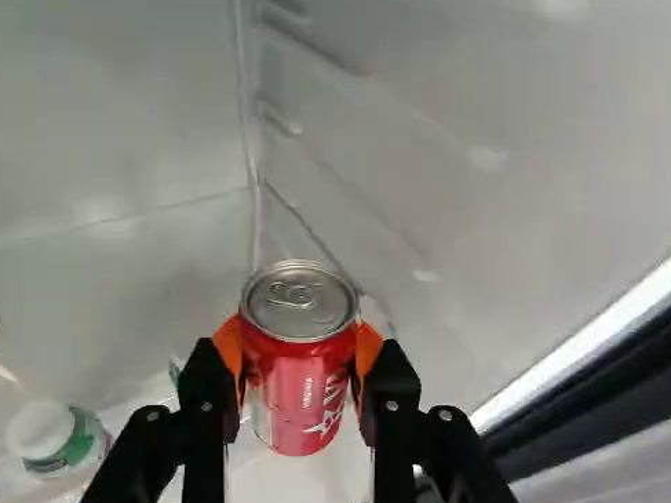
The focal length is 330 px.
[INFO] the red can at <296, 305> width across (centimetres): 4
